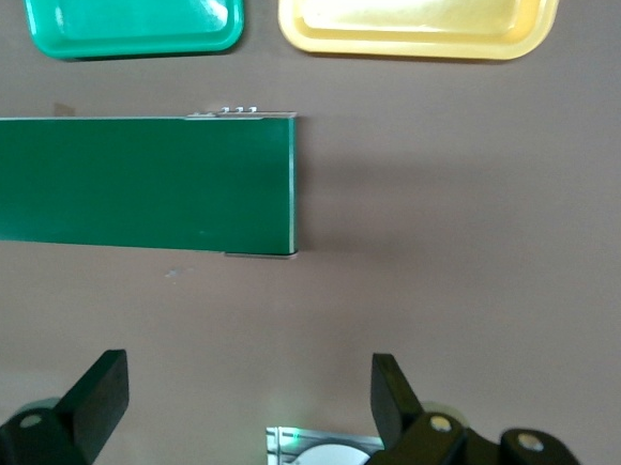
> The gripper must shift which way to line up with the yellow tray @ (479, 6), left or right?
right
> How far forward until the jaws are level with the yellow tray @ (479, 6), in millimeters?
about 283 mm
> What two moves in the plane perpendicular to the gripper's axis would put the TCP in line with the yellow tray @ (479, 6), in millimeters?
215 mm right, then 239 mm up
